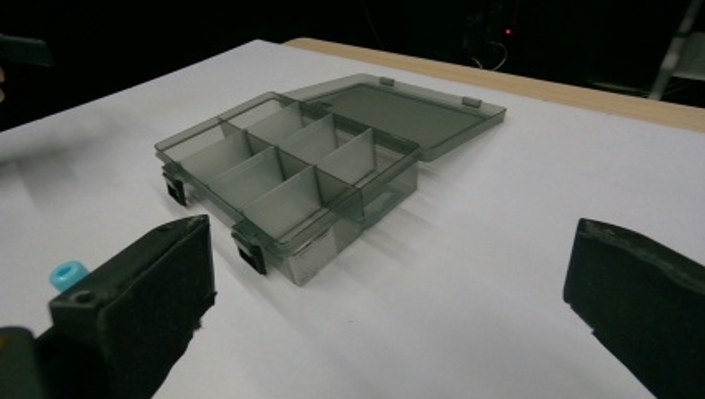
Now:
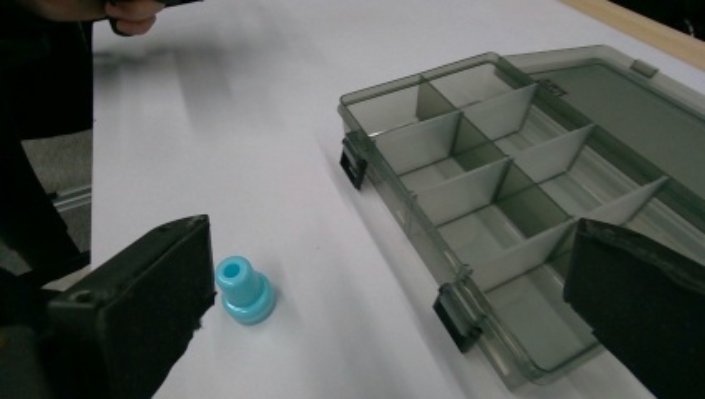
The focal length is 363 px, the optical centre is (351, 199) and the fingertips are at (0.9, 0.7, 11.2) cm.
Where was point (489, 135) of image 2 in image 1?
[268, 140]
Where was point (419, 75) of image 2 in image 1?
[217, 118]
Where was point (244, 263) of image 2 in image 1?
[76, 264]
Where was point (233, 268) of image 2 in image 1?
[65, 269]
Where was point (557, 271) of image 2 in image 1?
[329, 208]
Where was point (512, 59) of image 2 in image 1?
[291, 94]
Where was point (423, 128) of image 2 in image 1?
[220, 148]
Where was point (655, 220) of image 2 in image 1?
[385, 158]
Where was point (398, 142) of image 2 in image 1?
[203, 161]
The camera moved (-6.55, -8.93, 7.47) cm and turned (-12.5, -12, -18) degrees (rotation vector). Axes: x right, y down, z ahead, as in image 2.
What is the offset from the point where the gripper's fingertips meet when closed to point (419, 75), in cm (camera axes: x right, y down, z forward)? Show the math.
Match in image 1: (217, 118)
Lens distortion: small
Corrected for the turn = (217, 118) rotated by (12.5, 12, 18) degrees = (335, 8)
Parallax in x = 335 - 419 = -84 px
Pixels from centre = 335 - 351 = -16 px
Depth = (focal length * move right - pixels from centre * move ahead) / parallax = (363 * (-6.55) - (-16) * 7.47) / (-84) = (-2377.65 - (-119.52)) / (-84) = -2258.13 / (-84) = 26.9 cm
Right of the camera = (x - centre x) * depth / focal length = (419 - 351) * 26.9 / 363 = 5.0 cm
Down from the camera = (y - centre y) * depth / focal length = (75 - 199) * 26.9 / 363 = -9.2 cm
From the fingertips = (right, down, depth) - fingertips = (5.0, -9.2, 26.9) - (0.9, 0.7, 11.2) = (4.1, -9.9, 15.7) cm
Would the fingertips close on that exact spot? no
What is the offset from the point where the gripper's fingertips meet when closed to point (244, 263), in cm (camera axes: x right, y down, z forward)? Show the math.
Match in image 1: (76, 264)
Lens distortion: small
Corrected for the turn = (76, 264) rotated by (12.5, 12, 18) degrees = (184, 115)
Parallax in y = 115 - 263 = -148 px
Pixels from centre = 115 - 199 = -84 px
Depth = (focal length * move down - pixels from centre * move ahead) / parallax = (363 * (-8.93) - (-84) * 7.47) / (-148) = (-3241.59 - (-627.48)) / (-148) = -2614.11 / (-148) = 17.7 cm
Right of the camera = (x - centre x) * depth / focal length = (244 - 351) * 17.7 / 363 = -5.2 cm
Down from the camera = (y - centre y) * depth / focal length = (263 - 199) * 17.7 / 363 = 3.1 cm
From the fingertips = (right, down, depth) - fingertips = (-5.2, 3.1, 17.7) - (0.9, 0.7, 11.2) = (-6.1, 2.4, 6.5) cm
Would the fingertips close on that exact spot? no
